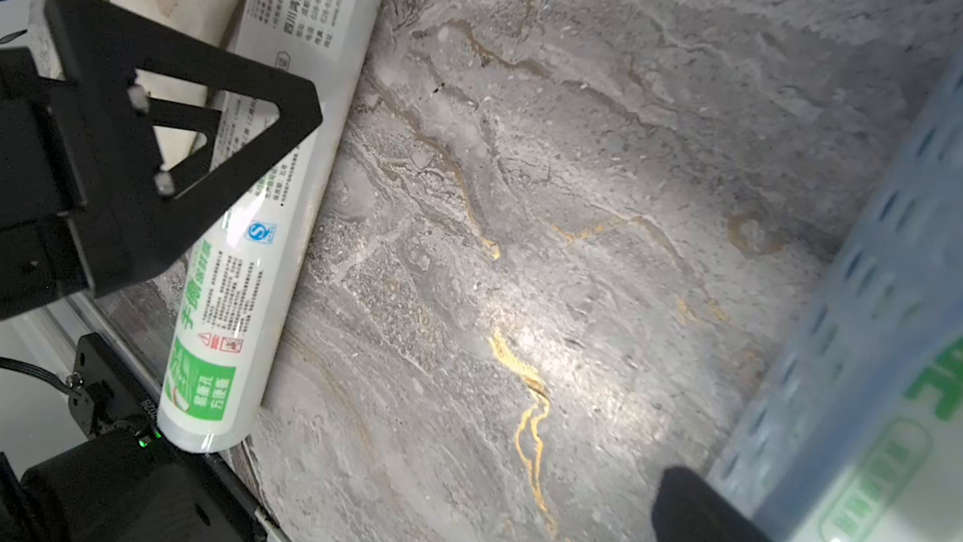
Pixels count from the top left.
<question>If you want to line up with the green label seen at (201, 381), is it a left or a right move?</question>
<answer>left</answer>
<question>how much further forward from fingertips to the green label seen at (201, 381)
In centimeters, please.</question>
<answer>10.8 centimetres</answer>
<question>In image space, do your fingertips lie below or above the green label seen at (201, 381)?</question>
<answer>below</answer>
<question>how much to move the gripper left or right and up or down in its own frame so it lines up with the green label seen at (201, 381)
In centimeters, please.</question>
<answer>10.4 centimetres left, then 7.6 centimetres down</answer>
